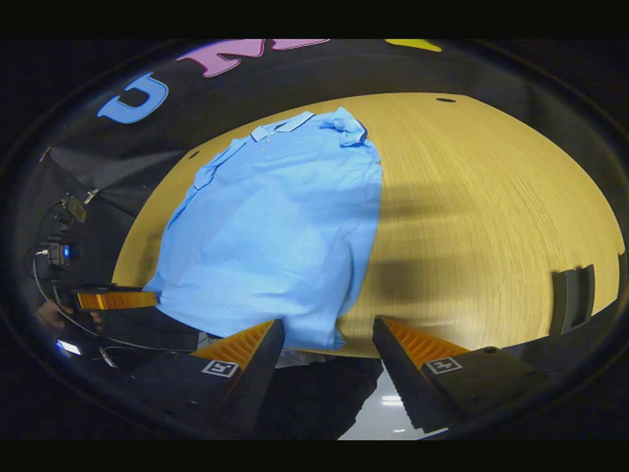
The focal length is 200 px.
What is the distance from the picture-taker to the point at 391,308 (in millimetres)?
155

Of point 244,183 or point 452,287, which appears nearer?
point 452,287

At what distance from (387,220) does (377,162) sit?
0.11 metres

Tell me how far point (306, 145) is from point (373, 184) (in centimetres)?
17.5

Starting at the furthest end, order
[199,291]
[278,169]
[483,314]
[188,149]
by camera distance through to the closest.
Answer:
[188,149], [278,169], [199,291], [483,314]

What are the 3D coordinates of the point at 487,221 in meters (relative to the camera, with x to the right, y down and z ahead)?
(0.202, -0.026, 0.160)

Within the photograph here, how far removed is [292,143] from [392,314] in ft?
1.21

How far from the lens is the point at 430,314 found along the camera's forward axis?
0.14 m

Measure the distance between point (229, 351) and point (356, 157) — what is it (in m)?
0.30

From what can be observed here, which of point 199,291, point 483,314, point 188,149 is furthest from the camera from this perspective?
point 188,149

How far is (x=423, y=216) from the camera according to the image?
0.627 ft

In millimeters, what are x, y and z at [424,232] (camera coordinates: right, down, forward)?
(113, -6, 181)

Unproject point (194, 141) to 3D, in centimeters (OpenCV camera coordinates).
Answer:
(-53.0, -48.9, 63.1)

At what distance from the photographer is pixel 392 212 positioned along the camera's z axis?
20.6 centimetres

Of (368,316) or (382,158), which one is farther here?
(382,158)

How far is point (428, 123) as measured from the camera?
280mm

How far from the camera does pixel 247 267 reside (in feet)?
0.71

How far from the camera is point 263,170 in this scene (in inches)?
12.70

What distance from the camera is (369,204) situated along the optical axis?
0.22 m

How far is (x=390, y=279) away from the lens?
17.0cm

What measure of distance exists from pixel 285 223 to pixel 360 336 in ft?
0.54

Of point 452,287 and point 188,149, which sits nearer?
point 452,287

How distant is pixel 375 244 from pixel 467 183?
172mm
